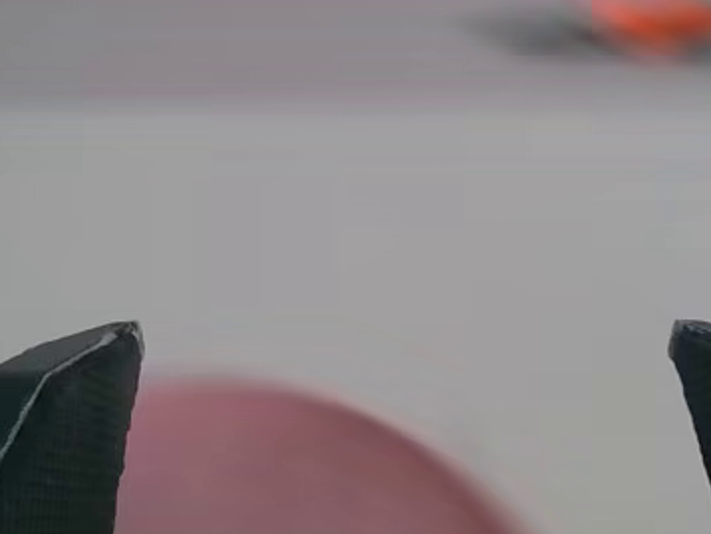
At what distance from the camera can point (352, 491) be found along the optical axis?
0.685 ft

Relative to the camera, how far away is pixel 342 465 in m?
0.22

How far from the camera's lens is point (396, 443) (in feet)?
0.73

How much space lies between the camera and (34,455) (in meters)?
0.07

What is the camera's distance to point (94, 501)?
0.277 ft

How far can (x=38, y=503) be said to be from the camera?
69mm
